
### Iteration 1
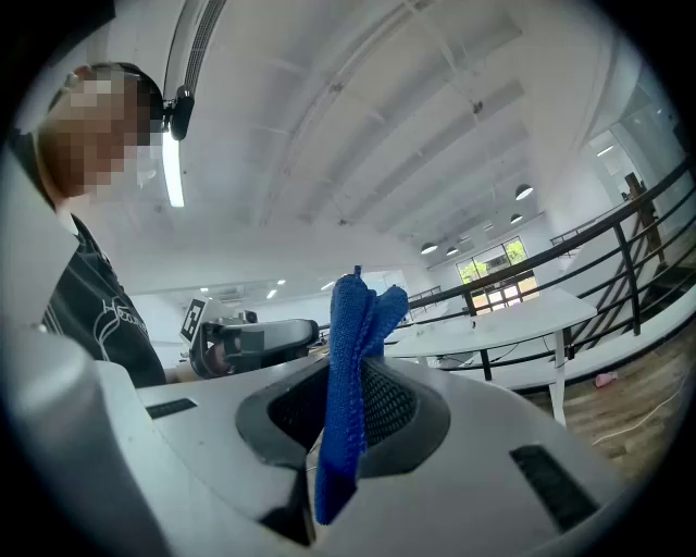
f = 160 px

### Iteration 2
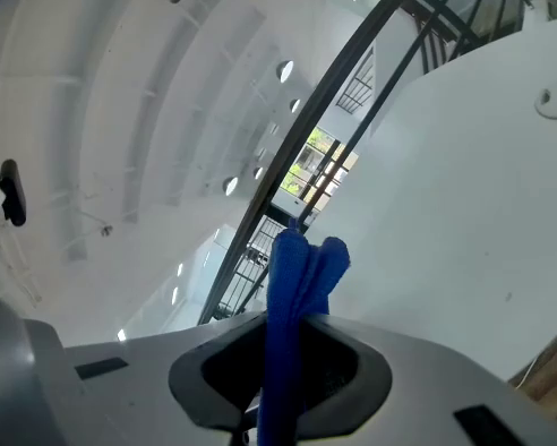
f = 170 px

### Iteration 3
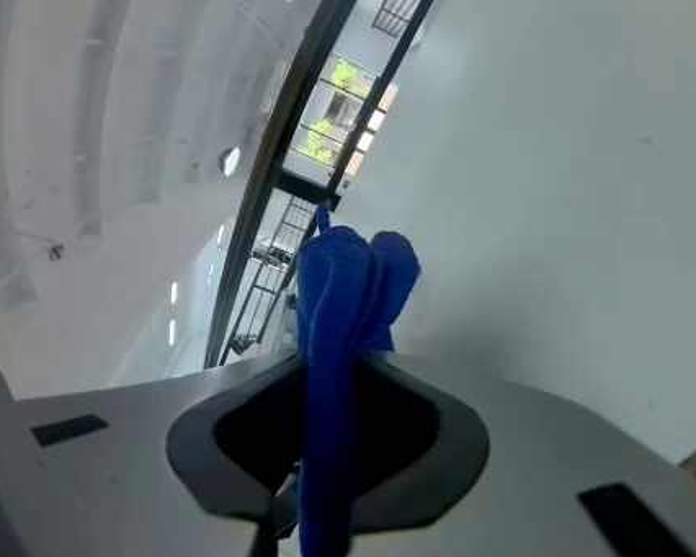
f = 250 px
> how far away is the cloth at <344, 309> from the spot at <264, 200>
0.74 m
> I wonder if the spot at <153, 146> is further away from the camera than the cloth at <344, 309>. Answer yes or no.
yes
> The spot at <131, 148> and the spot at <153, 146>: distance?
0.48 m
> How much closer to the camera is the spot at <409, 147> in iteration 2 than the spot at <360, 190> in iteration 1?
3.66 m
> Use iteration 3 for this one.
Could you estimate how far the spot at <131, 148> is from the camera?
2.79 m
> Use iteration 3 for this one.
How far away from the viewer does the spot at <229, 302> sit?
1.02 m
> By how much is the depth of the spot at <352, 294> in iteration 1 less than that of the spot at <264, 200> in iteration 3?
0.64 m
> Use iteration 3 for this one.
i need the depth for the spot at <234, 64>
3.77 m
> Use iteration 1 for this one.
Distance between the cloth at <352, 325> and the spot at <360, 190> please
4.45 m
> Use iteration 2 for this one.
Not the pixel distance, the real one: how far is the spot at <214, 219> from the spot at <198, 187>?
1.24 m
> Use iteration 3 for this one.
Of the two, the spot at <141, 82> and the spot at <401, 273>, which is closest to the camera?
the spot at <401, 273>
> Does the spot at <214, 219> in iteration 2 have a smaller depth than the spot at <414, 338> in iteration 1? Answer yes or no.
no
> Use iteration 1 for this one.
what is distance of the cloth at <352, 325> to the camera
0.10 m
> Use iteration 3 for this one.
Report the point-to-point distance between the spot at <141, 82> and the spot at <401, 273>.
4.69 m
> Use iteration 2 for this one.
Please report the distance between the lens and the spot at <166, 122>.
3.08 m
